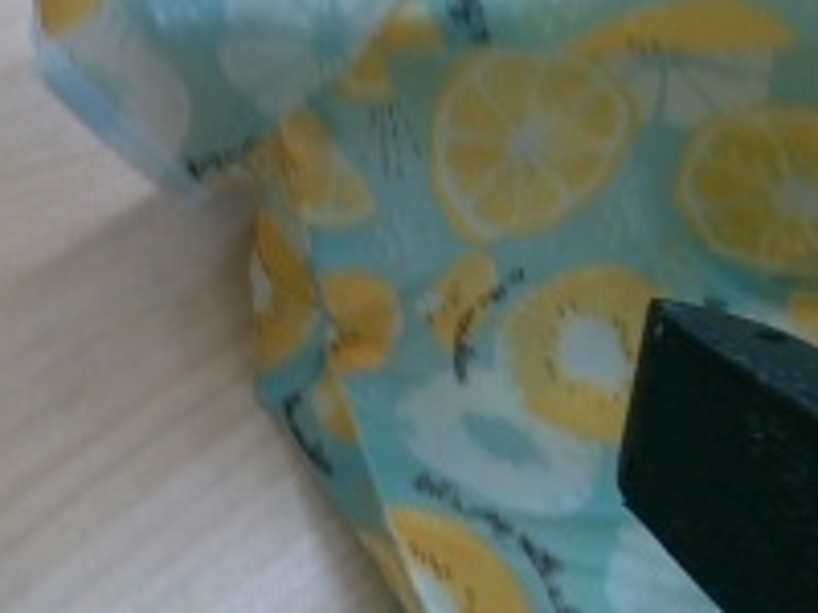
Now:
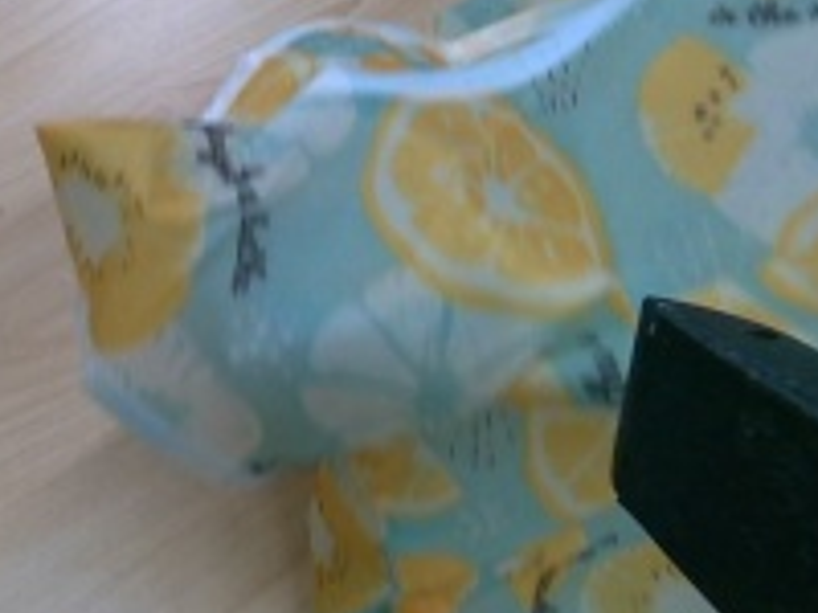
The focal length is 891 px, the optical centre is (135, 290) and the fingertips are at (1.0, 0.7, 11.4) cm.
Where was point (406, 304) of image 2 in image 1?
out of view
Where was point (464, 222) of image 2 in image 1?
out of view
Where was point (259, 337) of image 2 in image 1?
[181, 0]
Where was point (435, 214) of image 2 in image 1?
out of view
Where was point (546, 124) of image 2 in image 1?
out of view
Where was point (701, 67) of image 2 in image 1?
out of view
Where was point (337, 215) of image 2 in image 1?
out of view
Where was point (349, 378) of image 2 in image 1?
[257, 28]
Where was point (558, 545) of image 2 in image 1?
[472, 281]
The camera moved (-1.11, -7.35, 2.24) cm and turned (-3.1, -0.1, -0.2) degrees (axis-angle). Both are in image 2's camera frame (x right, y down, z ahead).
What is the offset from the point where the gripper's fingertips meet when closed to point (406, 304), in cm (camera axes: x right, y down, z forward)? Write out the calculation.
Same point in image 1: out of view, so can't triangulate
Depth by eye ≈ 14.2 cm
Right of the camera = (x - centre x) * depth / focal length = (406 - 135) * 14.2 / 891 = 4.3 cm
Down from the camera = (y - centre y) * depth / focal length = (304 - 290) * 14.2 / 891 = 0.2 cm
Offset = (right, down, depth) - fingertips = (4.3, 0.2, 14.2) - (1.0, 0.7, 11.4) = (3.3, -0.5, 2.8) cm
Would the fingertips close on that exact spot? no
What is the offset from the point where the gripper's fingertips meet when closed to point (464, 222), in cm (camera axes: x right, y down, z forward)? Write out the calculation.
Same point in image 1: out of view, so can't triangulate
Depth by eye ≈ 14.6 cm
Right of the camera = (x - centre x) * depth / focal length = (464 - 135) * 14.6 / 891 = 5.4 cm
Down from the camera = (y - centre y) * depth / focal length = (222 - 290) * 14.6 / 891 = -1.1 cm
Offset = (right, down, depth) - fingertips = (5.4, -1.1, 14.6) - (1.0, 0.7, 11.4) = (4.4, -1.8, 3.2) cm
Would the fingertips close on that exact spot? no
